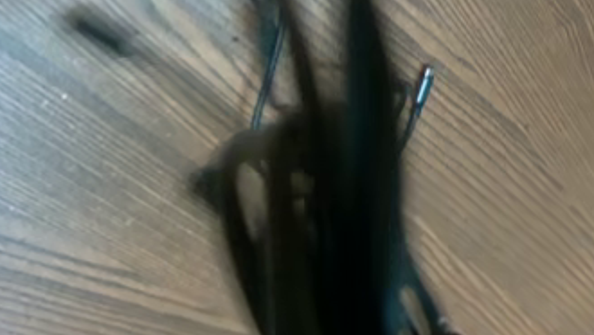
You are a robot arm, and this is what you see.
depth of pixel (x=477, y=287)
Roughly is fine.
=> About 59 cm from the camera.
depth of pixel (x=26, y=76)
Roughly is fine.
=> About 36 cm from the camera.
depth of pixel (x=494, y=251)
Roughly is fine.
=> About 57 cm from the camera.
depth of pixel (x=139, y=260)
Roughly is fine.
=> About 44 cm from the camera.
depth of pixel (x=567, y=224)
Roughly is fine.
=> About 59 cm from the camera.
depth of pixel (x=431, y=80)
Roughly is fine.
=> About 45 cm from the camera.
